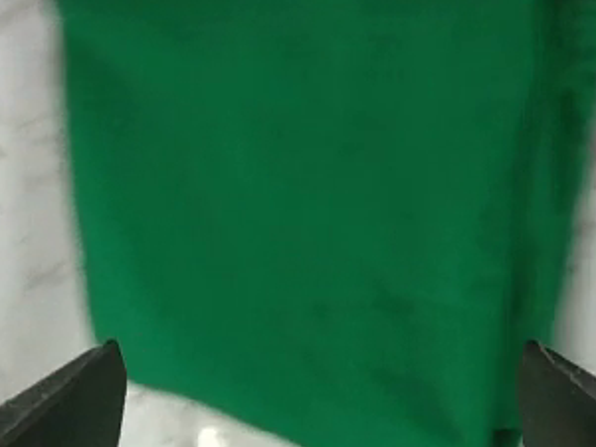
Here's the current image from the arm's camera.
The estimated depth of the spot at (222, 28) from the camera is 12.3 in.
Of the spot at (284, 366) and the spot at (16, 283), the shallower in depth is the spot at (284, 366).
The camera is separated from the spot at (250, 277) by 12.9 in.
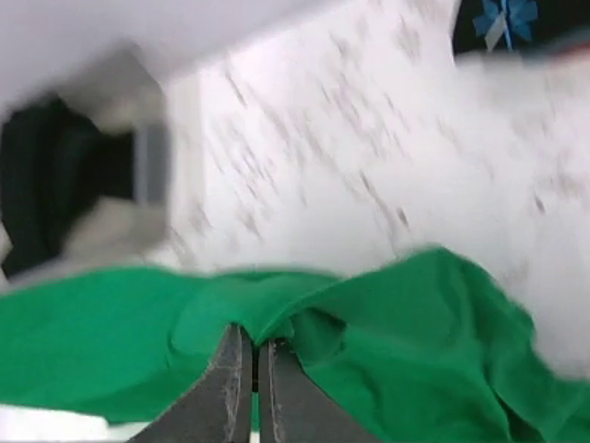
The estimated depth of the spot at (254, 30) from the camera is 31.5 in.
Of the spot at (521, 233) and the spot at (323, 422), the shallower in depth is the spot at (323, 422).
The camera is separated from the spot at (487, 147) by 23.0 in.
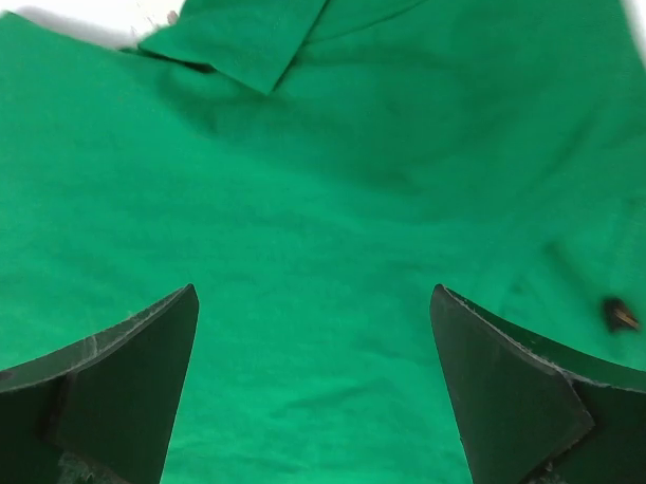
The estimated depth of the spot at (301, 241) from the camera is 9.7 in.
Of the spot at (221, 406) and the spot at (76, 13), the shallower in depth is the spot at (76, 13).
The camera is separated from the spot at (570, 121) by 7.5 in.
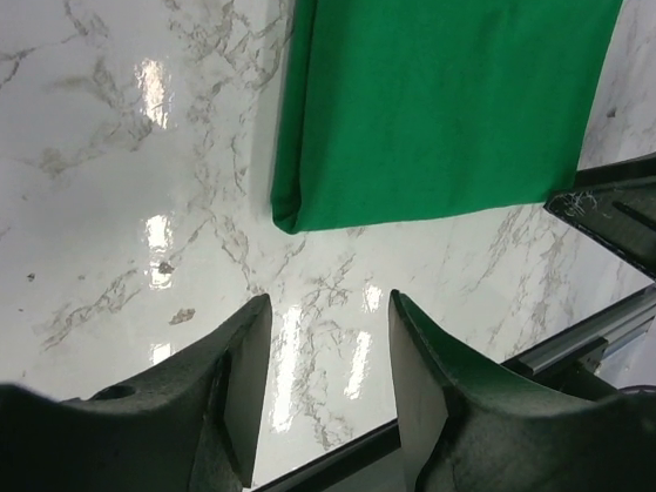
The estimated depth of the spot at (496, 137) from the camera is 9.1 in.
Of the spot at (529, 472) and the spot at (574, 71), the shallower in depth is the spot at (529, 472).
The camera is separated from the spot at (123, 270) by 6.6 in.
